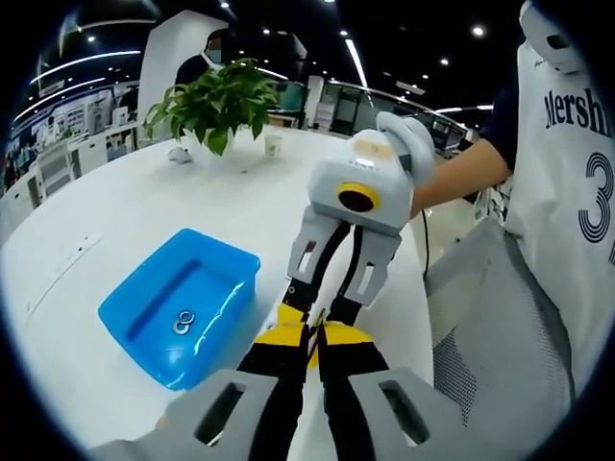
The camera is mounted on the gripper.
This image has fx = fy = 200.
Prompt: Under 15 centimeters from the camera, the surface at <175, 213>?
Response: no

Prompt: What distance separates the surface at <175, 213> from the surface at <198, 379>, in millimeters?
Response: Around 316 millimeters.

